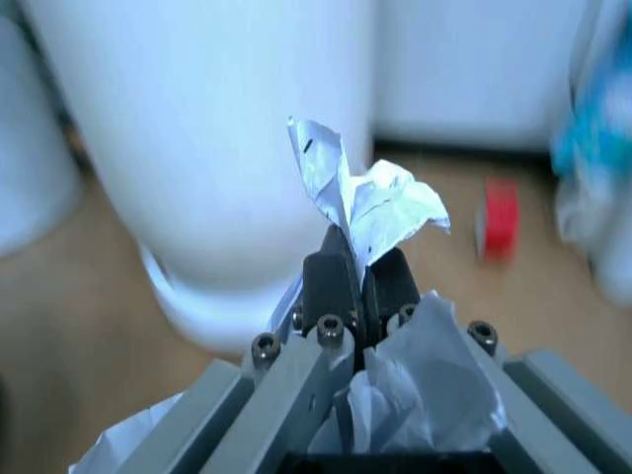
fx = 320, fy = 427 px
Report the depth value at point <475, 39>.
Answer:
The camera is separated from point <475, 39> by 25.1 inches.
How far away from the viewer does point <197, 241> sit?
Answer:
The distance between the lens and point <197, 241> is 13.8 inches.
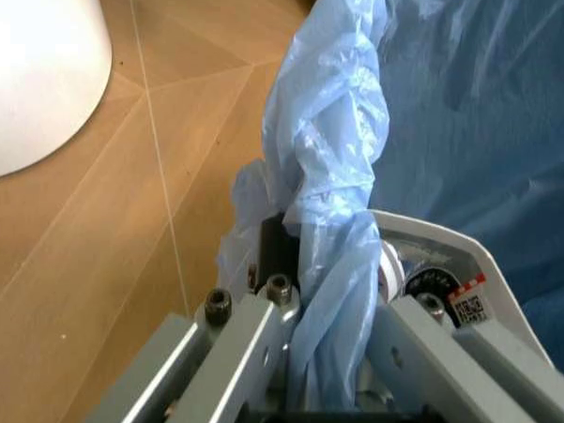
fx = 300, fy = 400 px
Report the depth value at point <191, 5>.
Answer:
The camera is separated from point <191, 5> by 24.2 inches.
How far away from the viewer does point <560, 128> sit?
Answer:
The distance between the lens and point <560, 128> is 6.7 inches.
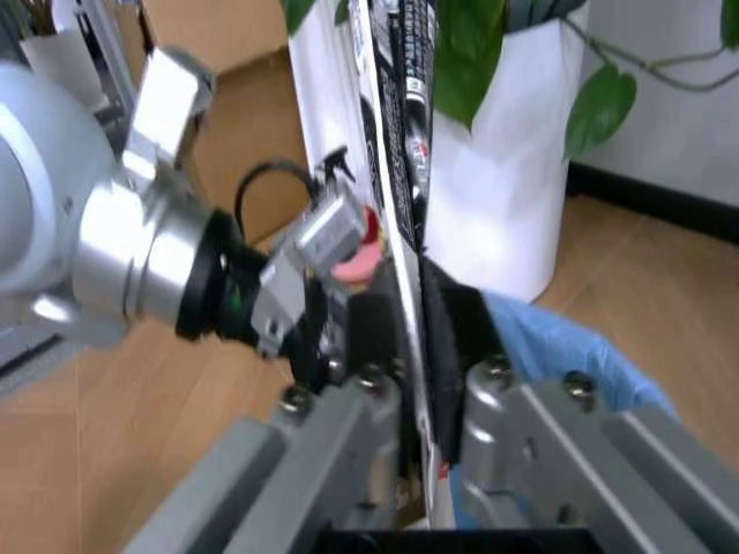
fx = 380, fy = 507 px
Report the depth value at point <156, 105>.
Answer:
The camera is separated from point <156, 105> by 7.5 inches.
How far away from the viewer does point <327, 234> sit?
Answer:
The distance between the lens and point <327, 234> is 8.6 inches.
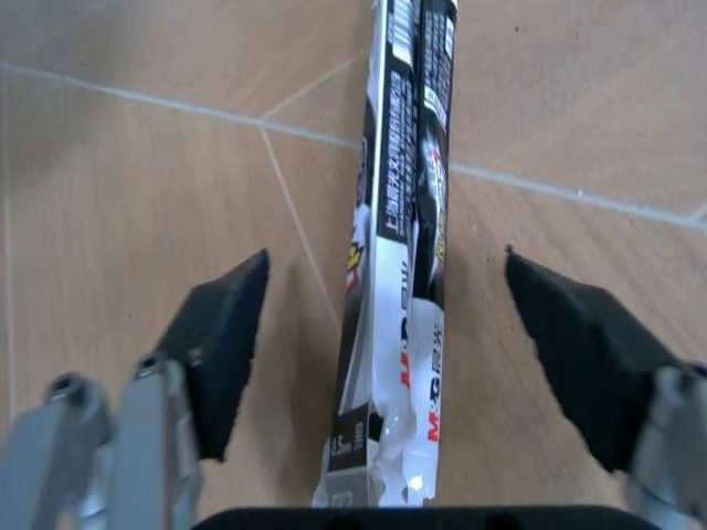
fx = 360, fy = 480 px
Report the depth value at the wrapper seen at <402, 221>.
Answer:
The camera is separated from the wrapper seen at <402, 221> by 4.8 inches.
How far away from the viewer does point <175, 23> sit?
Answer:
The distance between the lens and point <175, 23> is 8.7 inches.
